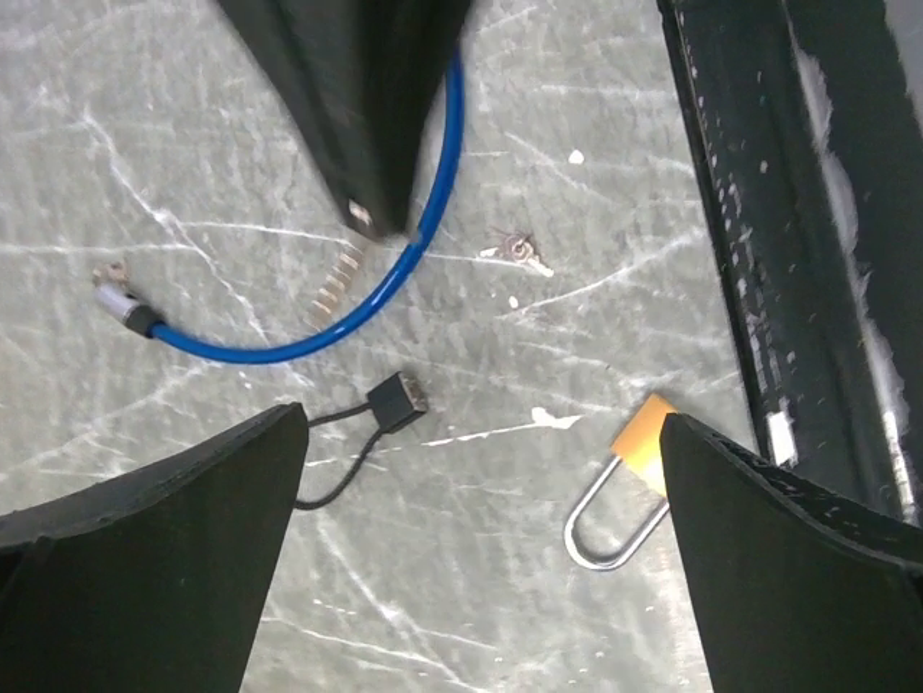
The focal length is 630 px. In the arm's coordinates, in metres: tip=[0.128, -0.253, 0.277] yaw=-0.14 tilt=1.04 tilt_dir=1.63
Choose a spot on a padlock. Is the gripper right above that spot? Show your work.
Padlock: pixel (635, 446)
Where the gripper would land: (626, 425)
Gap right in the picture ≈ 0.005 m
Gap up in the picture ≈ -0.012 m
Picture right, in the arm's axes = (cos(yaw), sin(yaw)) = (cos(-0.14), sin(-0.14)) = (0.990, -0.140)
Picture up, in the arm's axes = (-sin(yaw), cos(yaw)) = (0.140, 0.990)
Move = gap right · picture right + gap up · picture up = 0.005 · (0.990, -0.140) + (-0.012) · (0.140, 0.990) = (0.003, -0.013) m
Goal = tip + move = (0.128, -0.253) + (0.003, -0.013) = (0.131, -0.266) m
Length of the move = √(0.003² + (-0.013)²) = 0.013 m
Lined up (within 0.02 m)? 0.013 < 0.02, so yes
